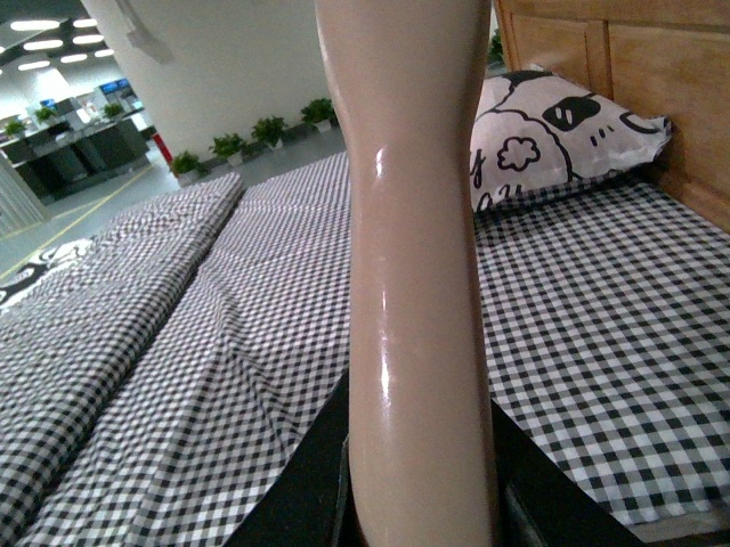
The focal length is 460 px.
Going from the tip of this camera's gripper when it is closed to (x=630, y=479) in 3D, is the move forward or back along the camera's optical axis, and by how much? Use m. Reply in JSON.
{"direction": "forward", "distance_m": 0.302}

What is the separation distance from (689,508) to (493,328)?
0.935 ft

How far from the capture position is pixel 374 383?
2.80 inches

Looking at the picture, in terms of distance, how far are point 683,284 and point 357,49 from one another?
2.019ft

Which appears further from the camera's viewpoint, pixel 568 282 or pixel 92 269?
pixel 92 269

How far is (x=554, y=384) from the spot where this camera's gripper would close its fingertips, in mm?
468

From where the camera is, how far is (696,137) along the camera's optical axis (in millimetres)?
628

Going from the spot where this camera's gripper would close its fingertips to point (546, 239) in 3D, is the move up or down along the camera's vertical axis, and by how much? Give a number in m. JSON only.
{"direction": "up", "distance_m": 0.087}

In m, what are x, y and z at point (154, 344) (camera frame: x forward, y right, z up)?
(0.927, -0.432, -0.134)

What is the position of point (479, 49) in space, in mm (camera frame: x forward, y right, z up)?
(92, 23, 47)

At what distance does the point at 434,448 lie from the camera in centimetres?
6.6

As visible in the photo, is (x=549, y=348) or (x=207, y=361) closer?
(x=549, y=348)

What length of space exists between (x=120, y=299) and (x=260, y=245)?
0.35m

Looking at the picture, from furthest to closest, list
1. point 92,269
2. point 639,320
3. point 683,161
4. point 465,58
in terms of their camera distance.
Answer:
1. point 92,269
2. point 683,161
3. point 639,320
4. point 465,58

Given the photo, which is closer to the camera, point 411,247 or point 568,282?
point 411,247

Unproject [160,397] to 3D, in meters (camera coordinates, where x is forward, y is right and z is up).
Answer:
(0.760, -0.345, -0.199)

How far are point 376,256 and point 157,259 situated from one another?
1.22 metres

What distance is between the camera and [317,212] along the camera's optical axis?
1.23 m

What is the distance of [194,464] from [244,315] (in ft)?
1.15

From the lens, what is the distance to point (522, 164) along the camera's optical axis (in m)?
0.75

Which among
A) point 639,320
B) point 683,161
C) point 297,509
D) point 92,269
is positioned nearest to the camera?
point 297,509

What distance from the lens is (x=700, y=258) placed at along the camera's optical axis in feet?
1.92

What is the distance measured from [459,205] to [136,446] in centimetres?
73.6

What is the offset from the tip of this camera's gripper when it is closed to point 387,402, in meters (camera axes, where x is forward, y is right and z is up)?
(-0.031, -0.004, 0.004)

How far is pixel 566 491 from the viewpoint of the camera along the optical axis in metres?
0.06

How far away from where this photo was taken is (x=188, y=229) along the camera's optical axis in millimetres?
1310

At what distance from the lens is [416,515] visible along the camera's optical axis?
64 millimetres
